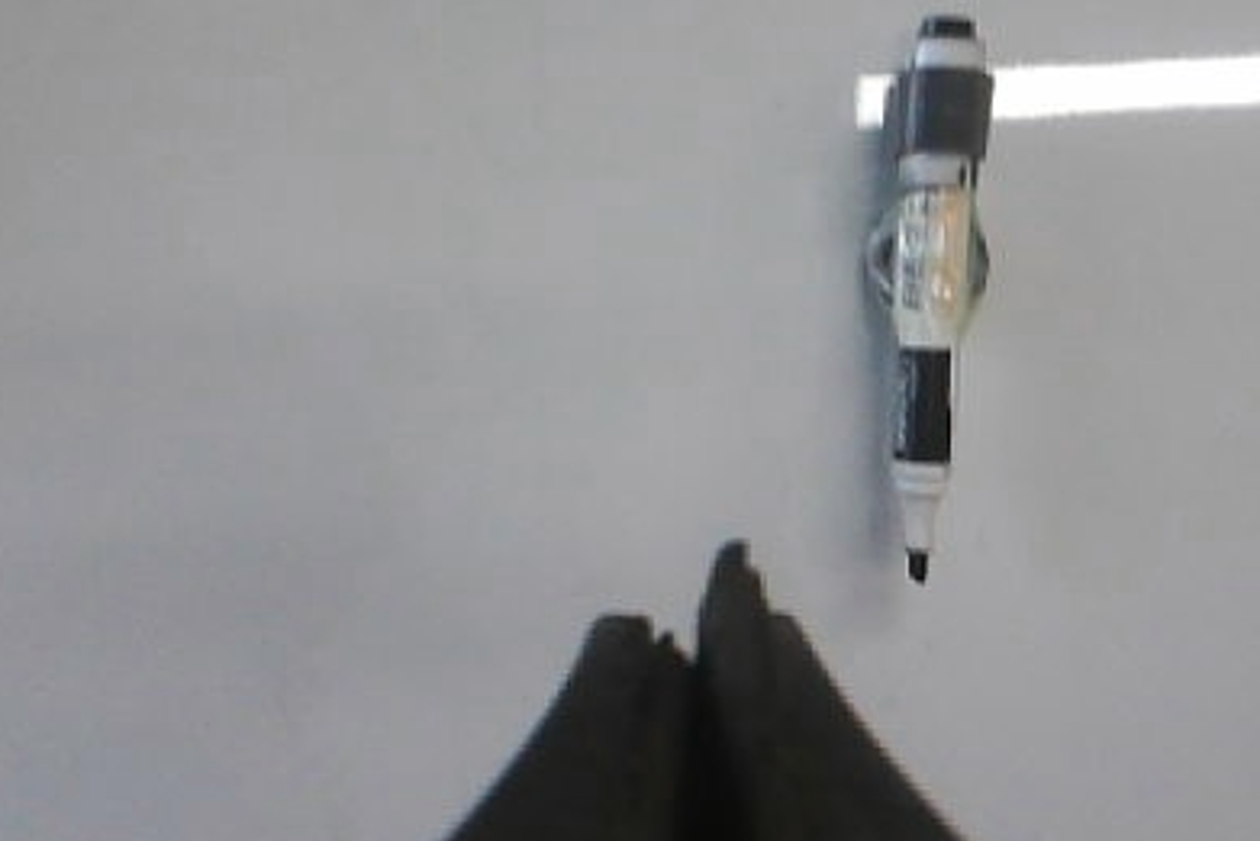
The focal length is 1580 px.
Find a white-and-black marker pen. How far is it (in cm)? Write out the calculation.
Position in the image: (939, 101)
Edges: (912, 578), (943, 18)
Apparent size = √((943 - 912)² + (578 - 18)²) = 561 px
Real size ≈ 14.0 cm
Depth = focal length · real size / apparent size = 1580 · 14.0 / 561 = 39.4 cm
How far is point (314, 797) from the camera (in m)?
0.42
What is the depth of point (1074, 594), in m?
0.41
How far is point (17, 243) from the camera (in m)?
0.41
